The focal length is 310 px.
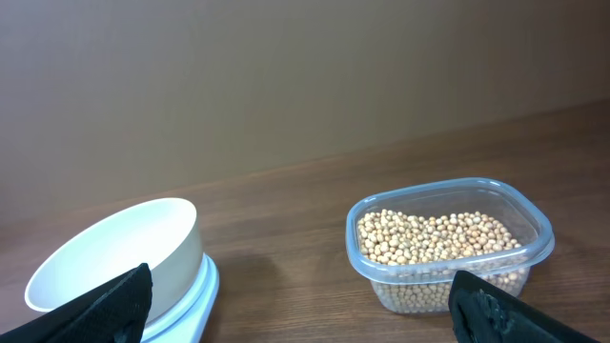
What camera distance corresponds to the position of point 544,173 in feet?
1.339

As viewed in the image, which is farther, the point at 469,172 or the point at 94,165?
the point at 94,165

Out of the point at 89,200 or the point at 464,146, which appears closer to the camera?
the point at 464,146

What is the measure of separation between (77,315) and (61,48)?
68.4 cm

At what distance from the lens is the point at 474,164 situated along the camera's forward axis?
0.471 meters

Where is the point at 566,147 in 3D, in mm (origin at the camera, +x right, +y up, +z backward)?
(389, 35, -449)

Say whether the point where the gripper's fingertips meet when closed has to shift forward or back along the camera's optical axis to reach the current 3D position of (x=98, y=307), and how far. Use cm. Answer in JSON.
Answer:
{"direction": "back", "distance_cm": 2.5}

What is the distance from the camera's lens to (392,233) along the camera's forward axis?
0.299 meters

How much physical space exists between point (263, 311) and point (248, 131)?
1.231 ft

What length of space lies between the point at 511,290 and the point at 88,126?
2.440 feet

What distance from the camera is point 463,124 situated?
1.921 ft

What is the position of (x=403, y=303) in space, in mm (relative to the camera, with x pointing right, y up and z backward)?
(87, -113, -262)

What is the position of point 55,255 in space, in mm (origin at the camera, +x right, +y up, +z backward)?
(-265, -91, -329)

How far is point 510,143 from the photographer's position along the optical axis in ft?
1.642

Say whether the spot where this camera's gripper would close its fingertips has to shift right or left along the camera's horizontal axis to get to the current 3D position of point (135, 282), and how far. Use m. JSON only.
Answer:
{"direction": "left", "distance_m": 0.046}

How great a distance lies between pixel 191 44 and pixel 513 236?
55.1 cm

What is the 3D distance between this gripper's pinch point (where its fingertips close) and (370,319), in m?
0.224

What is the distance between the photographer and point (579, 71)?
0.531 m

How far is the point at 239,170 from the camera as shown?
65.7 cm

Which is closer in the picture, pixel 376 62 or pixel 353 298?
pixel 353 298

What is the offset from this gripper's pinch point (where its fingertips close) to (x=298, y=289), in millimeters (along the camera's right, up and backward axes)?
(-3, -95, -243)

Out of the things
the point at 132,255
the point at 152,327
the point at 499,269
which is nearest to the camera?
the point at 499,269

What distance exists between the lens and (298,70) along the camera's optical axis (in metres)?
0.557

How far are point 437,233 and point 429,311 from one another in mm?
73

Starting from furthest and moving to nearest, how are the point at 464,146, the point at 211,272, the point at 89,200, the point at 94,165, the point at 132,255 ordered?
the point at 89,200
the point at 94,165
the point at 464,146
the point at 132,255
the point at 211,272

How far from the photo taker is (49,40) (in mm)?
556

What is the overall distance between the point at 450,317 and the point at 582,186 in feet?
0.847
